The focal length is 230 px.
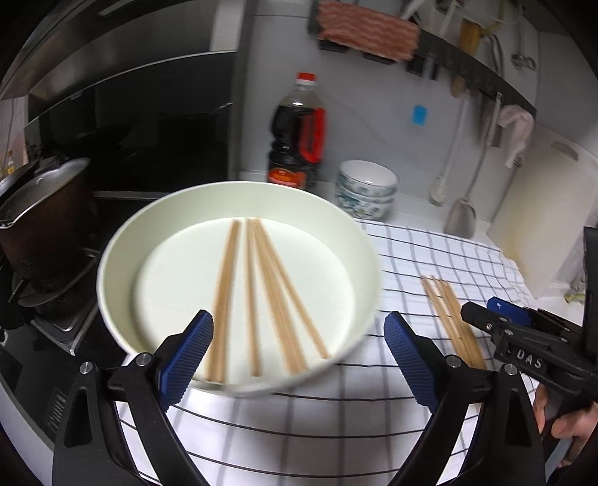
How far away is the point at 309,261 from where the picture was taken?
0.29 metres

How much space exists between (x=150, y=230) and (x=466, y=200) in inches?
24.45

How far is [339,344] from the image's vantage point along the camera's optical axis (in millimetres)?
204

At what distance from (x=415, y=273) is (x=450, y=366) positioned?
1.005ft

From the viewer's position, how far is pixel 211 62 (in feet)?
0.88

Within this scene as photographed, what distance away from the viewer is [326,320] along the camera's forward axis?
22.7 centimetres

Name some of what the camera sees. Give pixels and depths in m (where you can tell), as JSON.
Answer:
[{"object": "dark sauce bottle", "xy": [297, 138], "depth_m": 0.352}, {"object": "checked cloth", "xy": [429, 254], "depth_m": 0.376}, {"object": "lidded pot", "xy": [41, 224]}, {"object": "wide white bowl", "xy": [102, 269], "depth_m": 0.153}, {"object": "metal spatula", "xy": [461, 216], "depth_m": 0.414}]

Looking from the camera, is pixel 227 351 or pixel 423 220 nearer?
pixel 227 351

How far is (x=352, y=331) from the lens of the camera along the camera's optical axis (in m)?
0.21

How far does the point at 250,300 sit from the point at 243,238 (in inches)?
4.17

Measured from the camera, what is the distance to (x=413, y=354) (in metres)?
0.08

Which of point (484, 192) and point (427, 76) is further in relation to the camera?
point (484, 192)

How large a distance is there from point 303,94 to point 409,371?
391 millimetres

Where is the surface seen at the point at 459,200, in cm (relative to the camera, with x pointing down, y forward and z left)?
(-11.5, 42.5, -37.1)

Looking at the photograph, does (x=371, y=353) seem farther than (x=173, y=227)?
No

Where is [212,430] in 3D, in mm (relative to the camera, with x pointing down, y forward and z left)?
(150, 137, 72)

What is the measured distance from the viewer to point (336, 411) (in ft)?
0.55

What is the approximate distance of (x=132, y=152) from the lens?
1.196 ft
